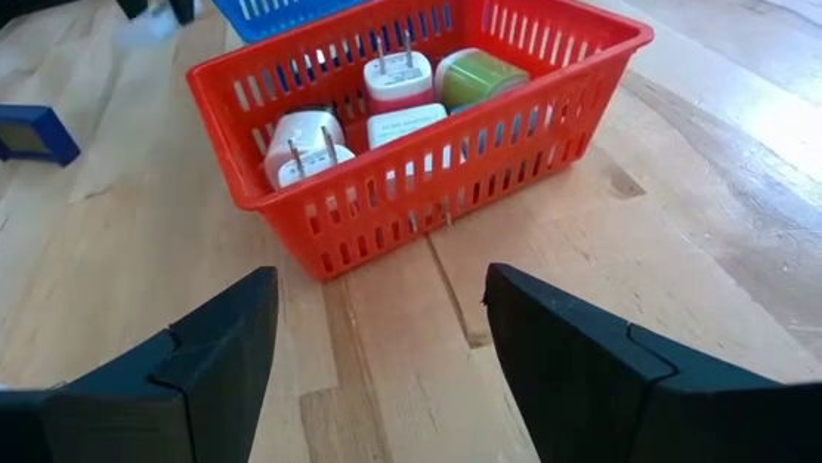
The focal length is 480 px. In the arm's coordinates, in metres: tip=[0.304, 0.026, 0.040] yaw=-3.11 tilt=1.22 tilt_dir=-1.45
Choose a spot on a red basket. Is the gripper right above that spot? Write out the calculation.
Red basket: pixel (416, 169)
Where the gripper would land: (427, 408)
Gap right in the picture ≈ 0.010 m (measured parallel to the ground, though from here the point appears left of the landing spot)
Gap up in the picture ≈ 0.060 m
Picture right, in the arm's axes = (cos(yaw), sin(yaw)) = (cos(-3.11), sin(-3.11)) = (-1.000, -0.032)
Picture up, in the arm's axes = (-sin(yaw), cos(yaw)) = (0.032, -1.000)
Move = gap right · picture right + gap up · picture up = 0.010 · (-1.000, -0.032) + 0.060 · (0.032, -1.000) = (-0.008, -0.060) m
Target = tip + move = (0.304, 0.026) + (-0.008, -0.060) = (0.296, -0.034) m
Length of the move = √((-0.008)² + (-0.060)²) = 0.061 m
Lined up (within 0.02 m)? 0.061 ≥ 0.02, so no
